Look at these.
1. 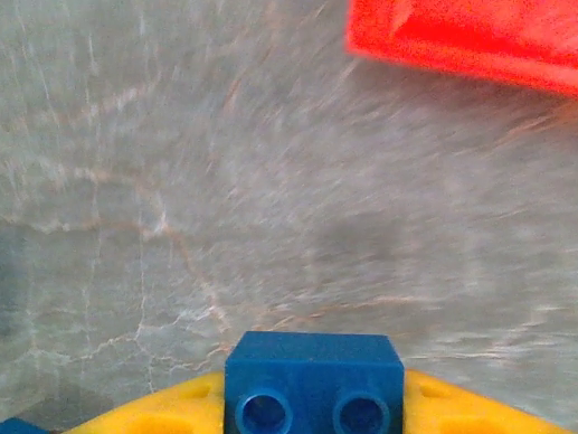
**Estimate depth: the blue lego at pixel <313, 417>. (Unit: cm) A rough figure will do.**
7 cm.

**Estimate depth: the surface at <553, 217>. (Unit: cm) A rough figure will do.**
15 cm.

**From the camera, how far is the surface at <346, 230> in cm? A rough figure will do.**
16 cm.

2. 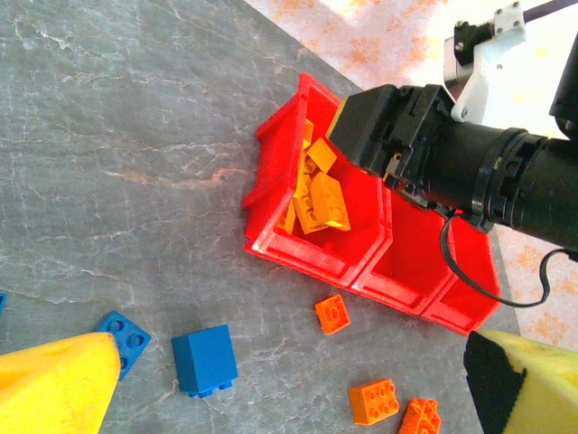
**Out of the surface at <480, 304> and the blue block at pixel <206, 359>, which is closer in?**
The blue block at pixel <206, 359>.

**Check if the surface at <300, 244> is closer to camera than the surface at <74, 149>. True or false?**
False.

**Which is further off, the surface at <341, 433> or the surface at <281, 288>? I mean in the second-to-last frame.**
The surface at <281, 288>.

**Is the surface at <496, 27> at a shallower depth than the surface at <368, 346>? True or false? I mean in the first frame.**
False.

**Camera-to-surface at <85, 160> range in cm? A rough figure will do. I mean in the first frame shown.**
17 cm.

